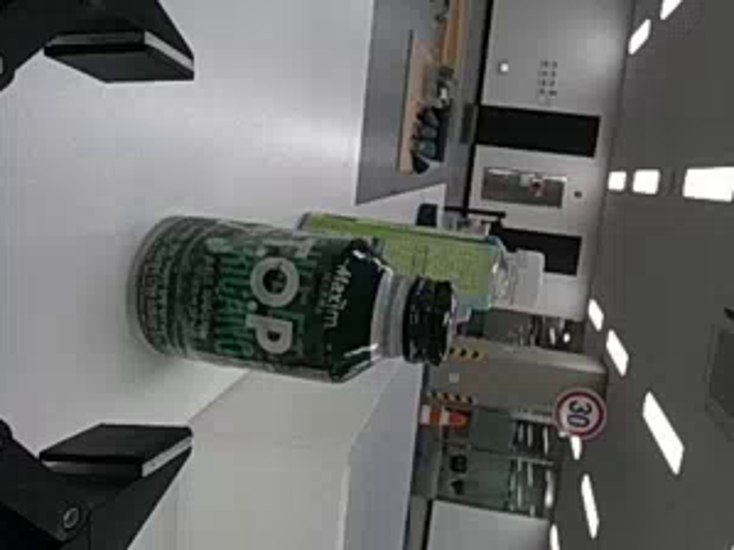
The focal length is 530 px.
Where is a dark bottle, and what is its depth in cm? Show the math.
Pixel: (256, 298)
Opposite edges: (134, 279), (450, 326)
Apparent span = sqrt((450 - 134)^2 + (326 - 279)^2) = 319 px
Real span: about 13.6 cm
Depth = focal length * real span / apparent span = 530 * 13.6 / 319 = 22.6 cm
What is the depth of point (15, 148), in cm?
17.4
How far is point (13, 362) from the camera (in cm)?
18.1
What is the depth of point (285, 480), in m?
0.260
